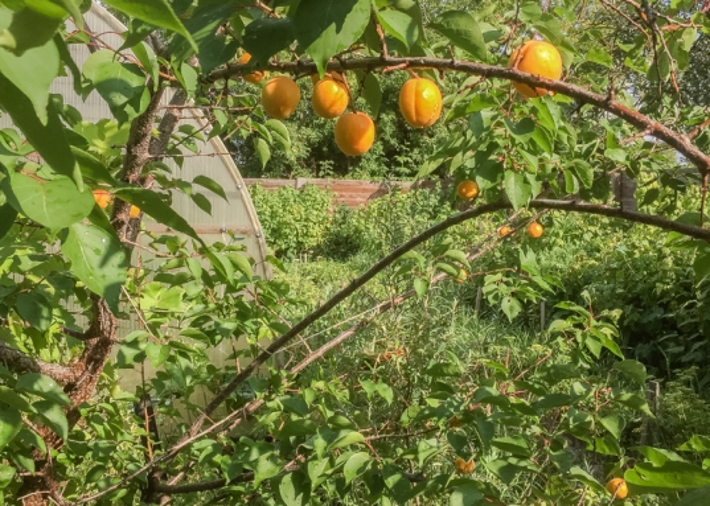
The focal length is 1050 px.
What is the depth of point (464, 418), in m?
1.128
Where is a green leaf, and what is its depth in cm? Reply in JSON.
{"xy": [97, 260], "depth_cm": 74.1}
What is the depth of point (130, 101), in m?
1.004
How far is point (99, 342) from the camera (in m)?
1.199
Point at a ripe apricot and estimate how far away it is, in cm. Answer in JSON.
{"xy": [536, 65], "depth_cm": 93.1}
